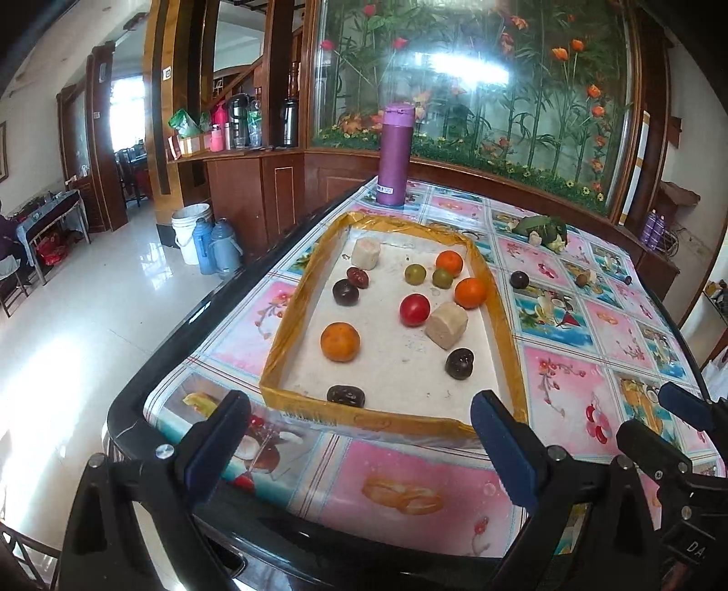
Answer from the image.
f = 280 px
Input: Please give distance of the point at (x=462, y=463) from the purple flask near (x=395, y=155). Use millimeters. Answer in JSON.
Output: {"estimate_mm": 524}
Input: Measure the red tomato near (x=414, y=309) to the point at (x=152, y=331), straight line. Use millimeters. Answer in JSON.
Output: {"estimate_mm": 1530}
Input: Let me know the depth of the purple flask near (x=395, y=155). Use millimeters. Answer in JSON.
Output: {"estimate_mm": 484}
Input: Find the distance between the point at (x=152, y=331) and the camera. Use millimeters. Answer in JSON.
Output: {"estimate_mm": 1221}
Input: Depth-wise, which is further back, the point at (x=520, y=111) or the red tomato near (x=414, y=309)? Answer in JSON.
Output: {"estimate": "point at (x=520, y=111)"}
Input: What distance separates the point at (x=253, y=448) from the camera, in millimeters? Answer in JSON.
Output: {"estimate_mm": 163}
